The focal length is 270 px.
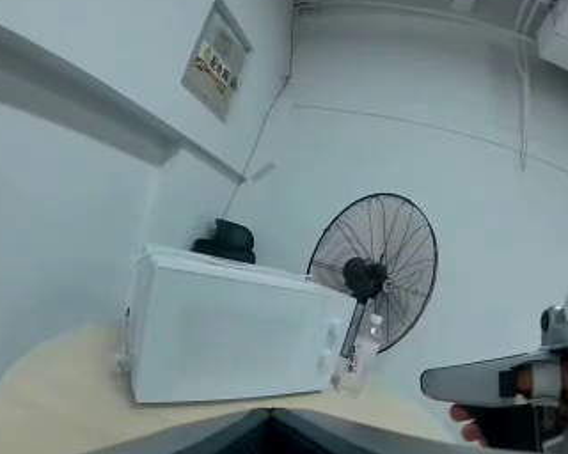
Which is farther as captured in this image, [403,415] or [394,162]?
[394,162]

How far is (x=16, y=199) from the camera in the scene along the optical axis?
0.664 m

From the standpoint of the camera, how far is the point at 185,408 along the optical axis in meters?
0.390

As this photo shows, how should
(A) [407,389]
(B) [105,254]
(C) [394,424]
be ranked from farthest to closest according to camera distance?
1. (A) [407,389]
2. (B) [105,254]
3. (C) [394,424]

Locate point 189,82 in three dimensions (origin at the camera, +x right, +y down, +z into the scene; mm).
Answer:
(-427, -694, 1181)

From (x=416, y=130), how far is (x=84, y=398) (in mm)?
2062

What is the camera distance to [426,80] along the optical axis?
5.706 ft

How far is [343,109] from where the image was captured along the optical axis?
1.857 metres

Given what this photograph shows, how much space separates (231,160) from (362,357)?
1.403 meters

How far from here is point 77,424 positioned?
259 millimetres

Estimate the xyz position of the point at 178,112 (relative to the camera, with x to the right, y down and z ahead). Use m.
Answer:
(-0.464, -0.533, 1.153)

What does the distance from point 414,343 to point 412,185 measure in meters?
0.993

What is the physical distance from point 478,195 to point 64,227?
2175mm

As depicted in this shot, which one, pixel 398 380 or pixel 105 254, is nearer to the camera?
pixel 105 254

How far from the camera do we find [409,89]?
176.0 centimetres

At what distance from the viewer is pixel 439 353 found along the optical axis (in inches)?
56.84

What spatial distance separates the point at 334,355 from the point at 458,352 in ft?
4.476

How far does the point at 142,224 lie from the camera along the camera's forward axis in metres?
1.265

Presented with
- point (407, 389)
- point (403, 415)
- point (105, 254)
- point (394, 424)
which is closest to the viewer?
point (394, 424)

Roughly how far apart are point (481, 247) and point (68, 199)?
7.016 ft

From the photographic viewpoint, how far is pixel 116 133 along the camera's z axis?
1.024 m

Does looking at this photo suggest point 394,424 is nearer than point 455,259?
Yes

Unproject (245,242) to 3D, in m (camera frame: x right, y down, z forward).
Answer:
(-0.246, 0.094, 1.728)
